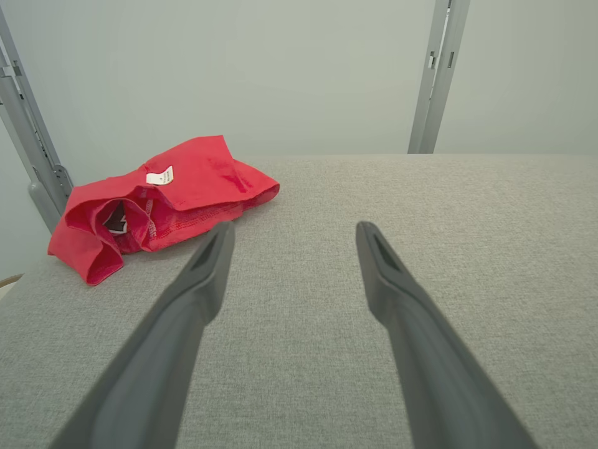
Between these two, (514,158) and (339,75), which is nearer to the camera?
(514,158)

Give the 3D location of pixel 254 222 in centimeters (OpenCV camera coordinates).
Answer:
(-4.9, -0.2, 33.6)

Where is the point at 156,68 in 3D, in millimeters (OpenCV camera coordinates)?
(-336, -369, 688)

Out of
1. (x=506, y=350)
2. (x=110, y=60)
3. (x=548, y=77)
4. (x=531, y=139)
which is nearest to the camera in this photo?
(x=506, y=350)

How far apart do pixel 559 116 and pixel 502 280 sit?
80.3cm

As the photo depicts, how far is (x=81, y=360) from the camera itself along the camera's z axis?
0.211 meters

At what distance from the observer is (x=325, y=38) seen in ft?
2.221

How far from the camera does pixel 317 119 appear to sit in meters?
0.778

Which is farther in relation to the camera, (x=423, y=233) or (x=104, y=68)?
(x=104, y=68)

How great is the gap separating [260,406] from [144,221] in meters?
0.190

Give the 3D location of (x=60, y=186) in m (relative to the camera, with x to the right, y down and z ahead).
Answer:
(-0.689, -0.109, 0.834)

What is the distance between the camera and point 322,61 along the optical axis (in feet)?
2.305

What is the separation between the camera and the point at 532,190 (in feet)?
1.303

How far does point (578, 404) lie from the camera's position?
0.199m

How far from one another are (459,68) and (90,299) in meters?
0.858

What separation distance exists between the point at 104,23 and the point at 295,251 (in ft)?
2.355

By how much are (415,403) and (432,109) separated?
850mm

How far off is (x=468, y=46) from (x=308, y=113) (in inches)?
15.78

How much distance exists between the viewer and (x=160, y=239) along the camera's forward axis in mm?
281

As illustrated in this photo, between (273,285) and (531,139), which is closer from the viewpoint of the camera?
(273,285)

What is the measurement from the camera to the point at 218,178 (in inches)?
12.88

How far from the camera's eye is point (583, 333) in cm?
23.3

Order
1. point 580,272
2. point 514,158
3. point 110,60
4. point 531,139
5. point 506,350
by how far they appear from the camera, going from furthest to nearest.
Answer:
point 531,139
point 110,60
point 514,158
point 580,272
point 506,350
